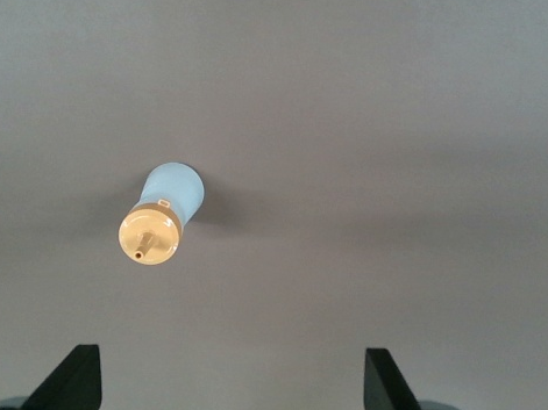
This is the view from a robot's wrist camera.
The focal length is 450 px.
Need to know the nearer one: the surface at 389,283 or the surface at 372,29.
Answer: the surface at 372,29
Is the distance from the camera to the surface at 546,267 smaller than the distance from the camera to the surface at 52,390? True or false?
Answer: false
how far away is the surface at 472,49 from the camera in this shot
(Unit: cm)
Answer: around 51.0 cm
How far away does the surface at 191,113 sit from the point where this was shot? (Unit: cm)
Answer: around 51.9 cm
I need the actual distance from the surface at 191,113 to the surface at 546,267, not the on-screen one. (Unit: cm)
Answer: around 50.0 cm
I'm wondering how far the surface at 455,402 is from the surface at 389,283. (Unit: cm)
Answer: around 22.5 cm
